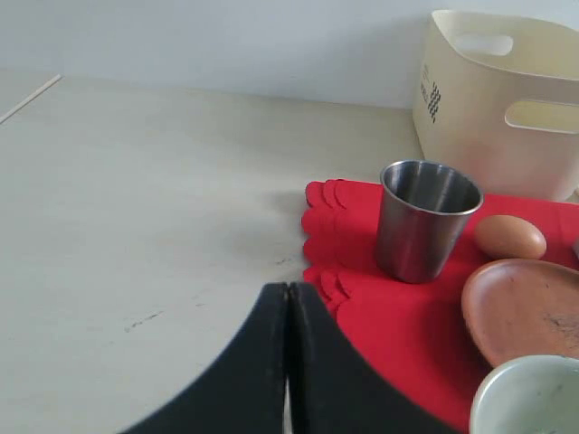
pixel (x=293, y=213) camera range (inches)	17.3
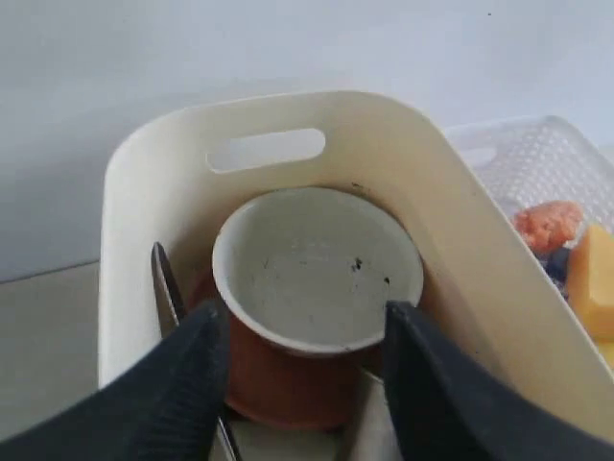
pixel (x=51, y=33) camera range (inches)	9.1
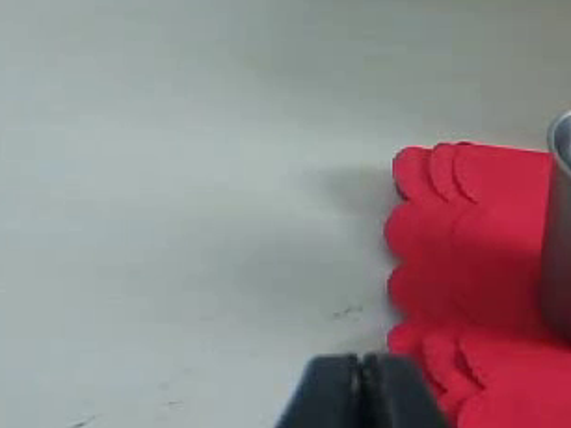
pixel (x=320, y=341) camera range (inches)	14.5
